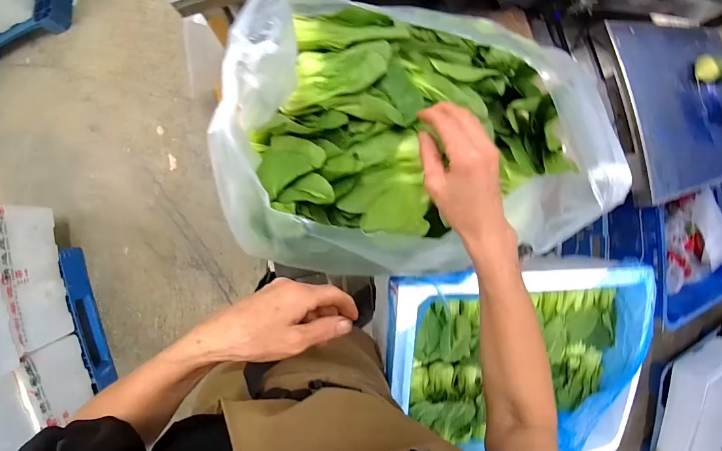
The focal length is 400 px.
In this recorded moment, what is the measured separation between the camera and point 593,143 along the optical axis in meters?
0.357

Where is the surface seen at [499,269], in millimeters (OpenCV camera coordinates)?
(124, 39, 345)

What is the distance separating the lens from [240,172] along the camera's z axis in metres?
0.362

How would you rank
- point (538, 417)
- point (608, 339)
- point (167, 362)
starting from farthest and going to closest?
point (608, 339) → point (538, 417) → point (167, 362)

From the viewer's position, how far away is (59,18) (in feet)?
3.666

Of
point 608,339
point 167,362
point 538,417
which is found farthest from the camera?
point 608,339

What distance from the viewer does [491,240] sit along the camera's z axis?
0.345 meters

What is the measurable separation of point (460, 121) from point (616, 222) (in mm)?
1394

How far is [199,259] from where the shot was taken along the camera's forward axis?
51.72 inches

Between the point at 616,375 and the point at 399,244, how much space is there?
0.753m

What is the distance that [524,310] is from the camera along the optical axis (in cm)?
35.0

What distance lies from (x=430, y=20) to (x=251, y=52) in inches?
11.78

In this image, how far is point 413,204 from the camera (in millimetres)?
473

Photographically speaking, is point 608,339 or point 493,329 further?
point 608,339

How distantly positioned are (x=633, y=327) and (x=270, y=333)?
2.775 ft

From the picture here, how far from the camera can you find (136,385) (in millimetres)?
291

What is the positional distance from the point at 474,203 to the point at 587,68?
813 mm

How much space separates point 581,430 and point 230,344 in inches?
33.46

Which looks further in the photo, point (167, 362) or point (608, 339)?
point (608, 339)

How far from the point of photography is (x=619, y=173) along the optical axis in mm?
335

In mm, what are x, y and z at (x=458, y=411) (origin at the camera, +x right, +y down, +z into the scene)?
(218, 397, 784)

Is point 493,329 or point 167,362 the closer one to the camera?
point 167,362

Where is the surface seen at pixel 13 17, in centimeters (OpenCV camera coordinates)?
(-135.7, -85.0, 98.4)
